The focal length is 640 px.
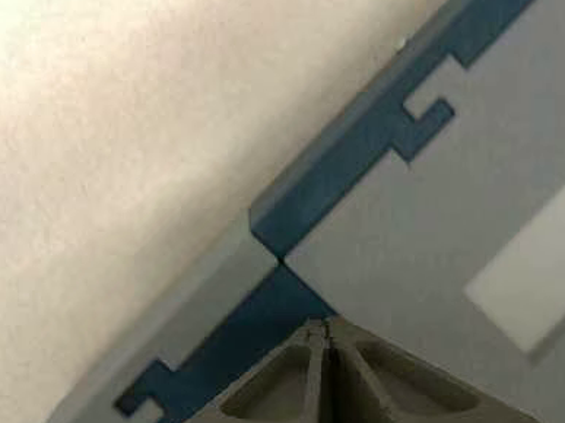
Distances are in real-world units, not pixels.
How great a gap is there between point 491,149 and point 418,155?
18mm

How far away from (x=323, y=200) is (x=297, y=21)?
0.105 m

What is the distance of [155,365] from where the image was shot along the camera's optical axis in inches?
5.89

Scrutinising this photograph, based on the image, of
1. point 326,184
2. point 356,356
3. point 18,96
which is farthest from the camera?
point 18,96

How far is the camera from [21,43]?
22.5cm

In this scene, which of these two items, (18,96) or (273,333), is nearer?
(273,333)

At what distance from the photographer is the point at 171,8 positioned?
22.8 centimetres

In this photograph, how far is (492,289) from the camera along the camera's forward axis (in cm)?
15.4

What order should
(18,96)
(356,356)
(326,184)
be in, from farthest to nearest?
(18,96) > (326,184) > (356,356)

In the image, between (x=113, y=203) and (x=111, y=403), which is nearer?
(x=111, y=403)

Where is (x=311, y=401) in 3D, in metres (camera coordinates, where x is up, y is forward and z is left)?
(-0.029, 0.094, -0.004)

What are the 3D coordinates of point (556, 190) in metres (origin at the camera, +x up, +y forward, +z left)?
(0.005, 0.152, -0.066)

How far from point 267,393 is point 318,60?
6.29 inches

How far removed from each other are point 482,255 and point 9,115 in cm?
17.0

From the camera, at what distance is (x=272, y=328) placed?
0.151 metres

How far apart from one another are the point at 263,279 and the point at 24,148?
0.125 m

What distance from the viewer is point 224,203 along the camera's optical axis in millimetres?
235

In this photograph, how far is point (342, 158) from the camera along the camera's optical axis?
148mm

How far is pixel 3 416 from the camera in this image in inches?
9.33

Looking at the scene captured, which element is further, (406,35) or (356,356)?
(406,35)

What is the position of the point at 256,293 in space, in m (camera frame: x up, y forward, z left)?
(-0.020, 0.150, 0.006)

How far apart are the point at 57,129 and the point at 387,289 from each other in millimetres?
140

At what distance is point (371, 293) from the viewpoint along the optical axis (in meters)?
0.152
